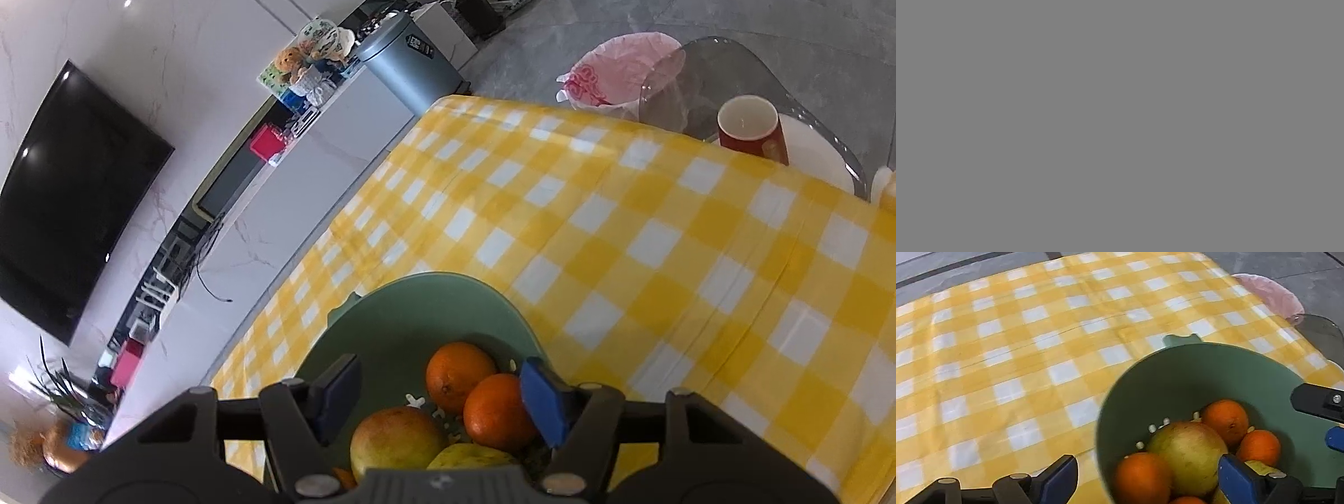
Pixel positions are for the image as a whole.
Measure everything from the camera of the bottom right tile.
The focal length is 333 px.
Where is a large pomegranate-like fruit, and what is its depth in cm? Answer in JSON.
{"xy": [1185, 455], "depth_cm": 23.2}
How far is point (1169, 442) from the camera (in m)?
0.243
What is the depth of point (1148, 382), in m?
0.265
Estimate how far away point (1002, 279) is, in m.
0.448
